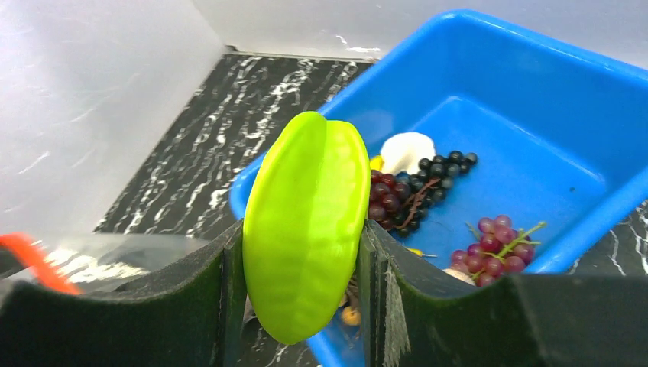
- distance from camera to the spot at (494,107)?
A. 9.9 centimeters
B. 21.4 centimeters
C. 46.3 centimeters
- C
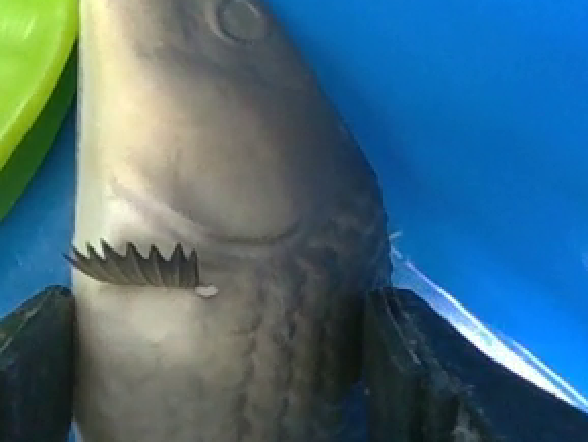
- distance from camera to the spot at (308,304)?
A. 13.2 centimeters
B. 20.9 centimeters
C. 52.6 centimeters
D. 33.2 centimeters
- A
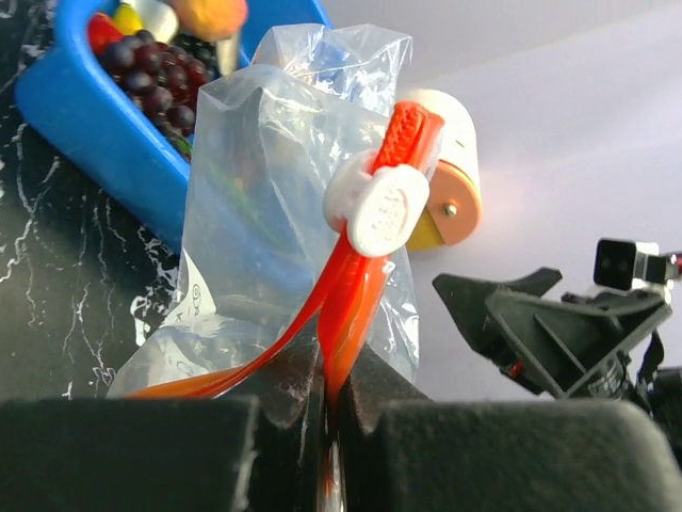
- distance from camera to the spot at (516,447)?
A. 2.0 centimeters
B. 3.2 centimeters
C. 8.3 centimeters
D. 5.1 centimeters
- B
